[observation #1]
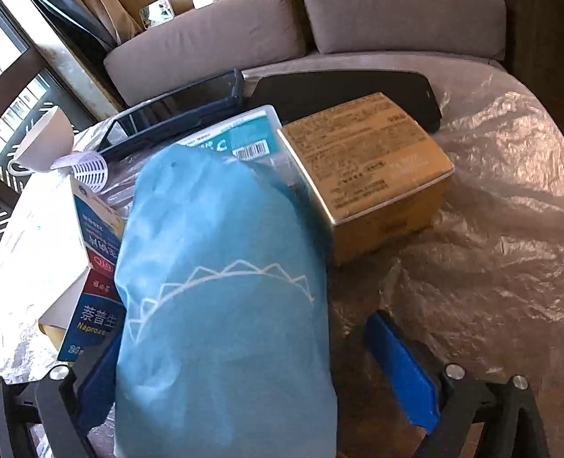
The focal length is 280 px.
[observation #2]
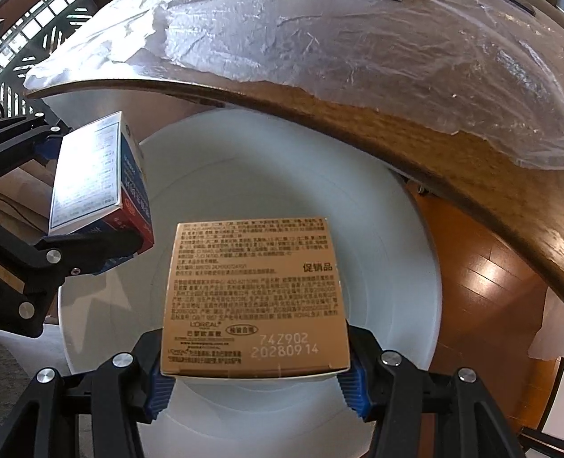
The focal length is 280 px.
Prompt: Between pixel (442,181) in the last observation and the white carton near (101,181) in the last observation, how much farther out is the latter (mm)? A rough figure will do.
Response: 29 millimetres

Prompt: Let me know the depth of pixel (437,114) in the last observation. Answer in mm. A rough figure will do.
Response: 90 millimetres

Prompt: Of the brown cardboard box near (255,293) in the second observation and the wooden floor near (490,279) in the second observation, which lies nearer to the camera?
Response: the brown cardboard box

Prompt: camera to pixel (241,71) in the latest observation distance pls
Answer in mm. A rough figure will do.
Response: 113 millimetres

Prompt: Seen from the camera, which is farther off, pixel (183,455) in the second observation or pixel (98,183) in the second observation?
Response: pixel (183,455) in the second observation

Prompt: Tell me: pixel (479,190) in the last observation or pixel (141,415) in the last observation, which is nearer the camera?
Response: pixel (141,415) in the last observation

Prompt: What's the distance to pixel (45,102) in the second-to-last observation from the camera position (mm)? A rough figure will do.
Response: 933 millimetres

